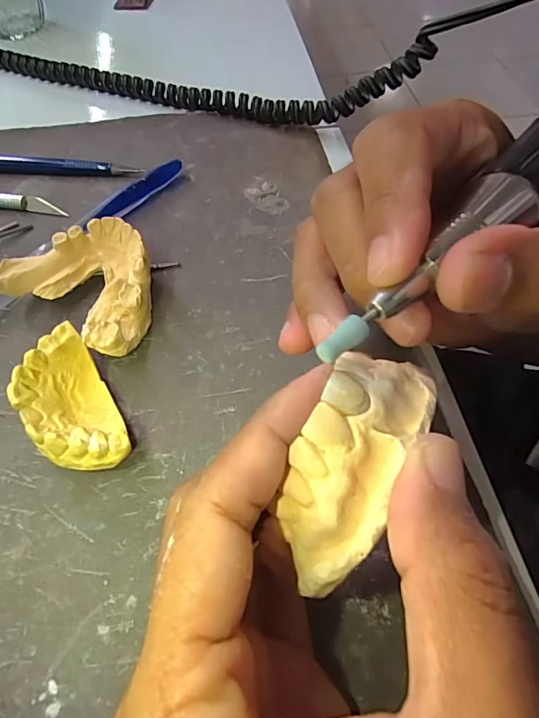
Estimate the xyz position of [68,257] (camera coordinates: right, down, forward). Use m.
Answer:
(-0.093, -0.048, 0.191)

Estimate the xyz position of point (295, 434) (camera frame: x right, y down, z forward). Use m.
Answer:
(0.005, 0.016, 0.104)

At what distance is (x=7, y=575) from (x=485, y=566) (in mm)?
141

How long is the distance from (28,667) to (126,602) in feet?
0.104

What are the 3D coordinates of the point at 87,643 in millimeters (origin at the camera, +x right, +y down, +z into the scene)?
(-56, 85, 137)

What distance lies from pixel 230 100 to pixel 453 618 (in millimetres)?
288

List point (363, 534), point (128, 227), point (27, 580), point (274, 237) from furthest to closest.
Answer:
point (274, 237), point (128, 227), point (27, 580), point (363, 534)

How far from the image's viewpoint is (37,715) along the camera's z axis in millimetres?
128

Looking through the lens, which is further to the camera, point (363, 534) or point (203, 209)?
point (203, 209)

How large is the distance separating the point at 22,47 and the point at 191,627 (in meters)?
0.449

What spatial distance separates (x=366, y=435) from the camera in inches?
4.17

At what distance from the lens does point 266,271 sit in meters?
0.213

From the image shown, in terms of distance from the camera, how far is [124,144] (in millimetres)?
262

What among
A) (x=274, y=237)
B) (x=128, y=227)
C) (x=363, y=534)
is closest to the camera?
(x=363, y=534)

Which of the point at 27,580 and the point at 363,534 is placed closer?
the point at 363,534

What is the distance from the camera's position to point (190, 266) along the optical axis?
21.3cm

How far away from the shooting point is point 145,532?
0.503ft

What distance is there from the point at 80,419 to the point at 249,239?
4.75 inches

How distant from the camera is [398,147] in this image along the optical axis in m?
0.115

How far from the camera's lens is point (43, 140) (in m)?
0.261

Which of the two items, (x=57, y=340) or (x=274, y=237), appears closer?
(x=57, y=340)

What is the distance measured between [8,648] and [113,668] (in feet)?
0.109

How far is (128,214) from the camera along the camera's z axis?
0.227 m
